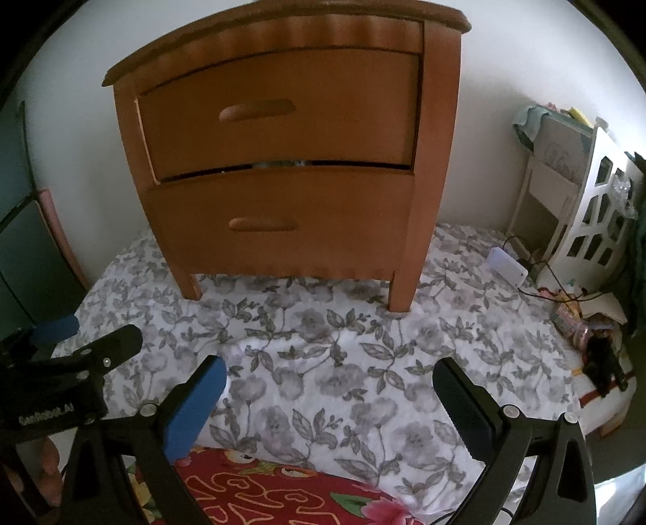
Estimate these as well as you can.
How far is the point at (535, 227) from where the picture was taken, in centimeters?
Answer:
62.4 cm
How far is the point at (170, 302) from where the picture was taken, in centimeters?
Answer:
47.6 cm
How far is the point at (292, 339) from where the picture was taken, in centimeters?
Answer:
41.1 cm
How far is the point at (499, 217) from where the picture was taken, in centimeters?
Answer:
65.5 cm
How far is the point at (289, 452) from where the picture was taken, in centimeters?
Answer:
28.3 cm
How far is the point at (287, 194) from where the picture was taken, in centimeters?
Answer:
29.0 cm
